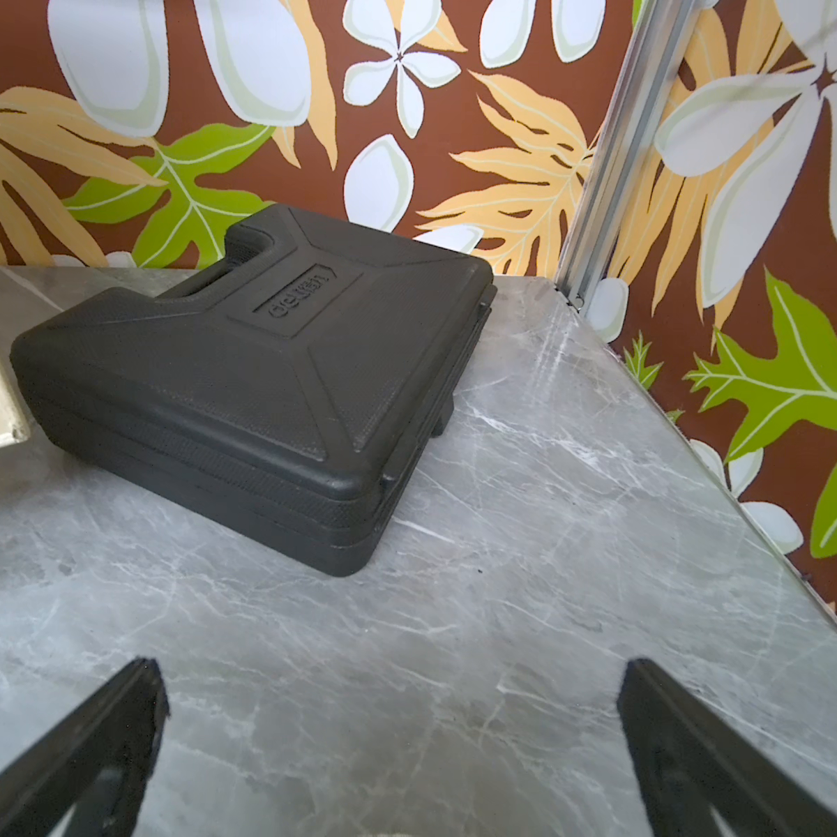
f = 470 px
Figure out the distance from the fingertips to the black case seen at (261, 375).
Answer:
0.150 m
